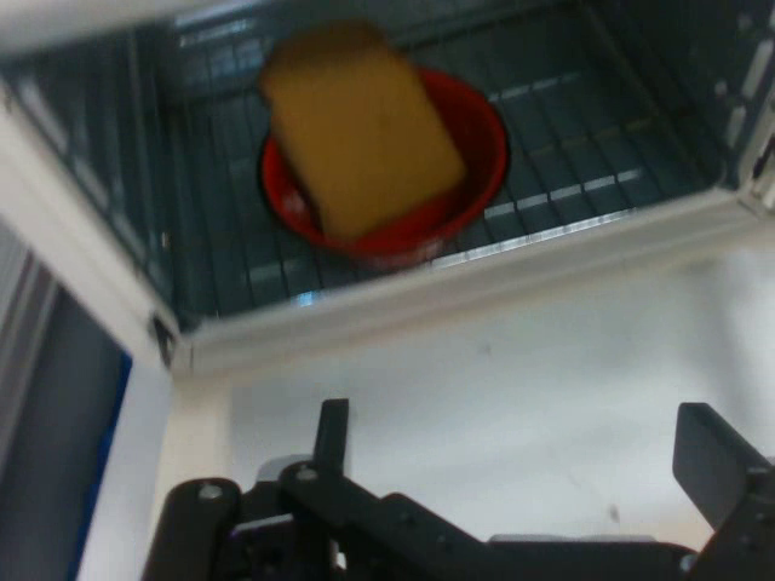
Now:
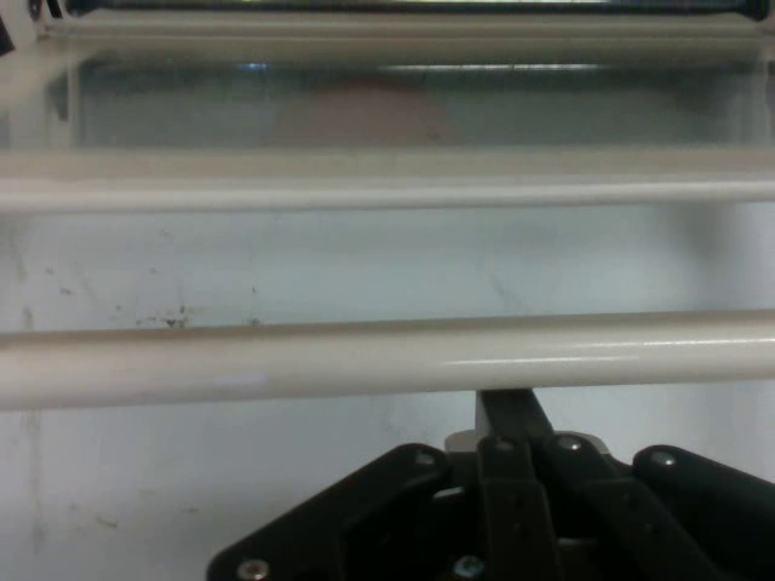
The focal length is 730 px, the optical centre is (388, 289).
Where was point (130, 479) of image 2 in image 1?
out of view
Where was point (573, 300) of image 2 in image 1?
[642, 484]
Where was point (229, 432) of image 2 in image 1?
out of view
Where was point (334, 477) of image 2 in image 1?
out of view
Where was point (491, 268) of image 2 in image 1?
[568, 468]
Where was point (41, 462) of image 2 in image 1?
out of view
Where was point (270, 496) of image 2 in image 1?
out of view
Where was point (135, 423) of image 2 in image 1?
out of view
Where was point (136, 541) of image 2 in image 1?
out of view
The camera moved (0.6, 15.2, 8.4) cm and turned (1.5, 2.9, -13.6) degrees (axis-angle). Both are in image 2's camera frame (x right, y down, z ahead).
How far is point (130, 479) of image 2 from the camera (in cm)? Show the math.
In image 1: out of view, so can't triangulate
Depth: about 29.4 cm
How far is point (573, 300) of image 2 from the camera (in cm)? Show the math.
In image 1: (642, 484)
Lens distortion: small
Corrected for the turn = (642, 484) rotated by (-1.5, -2.9, 13.6) degrees = (549, 551)
Parallax in y = 551 - 300 = 251 px
Pixels from centre = 551 - 289 = 262 px
Depth = (focal length * move down - pixels from centre * move ahead) / parallax = (730 * 15.2 - 262 * 8.4) / 251 = (11096 - 2200.8) / 251 = 8895.2 / 251 = 35.4 cm
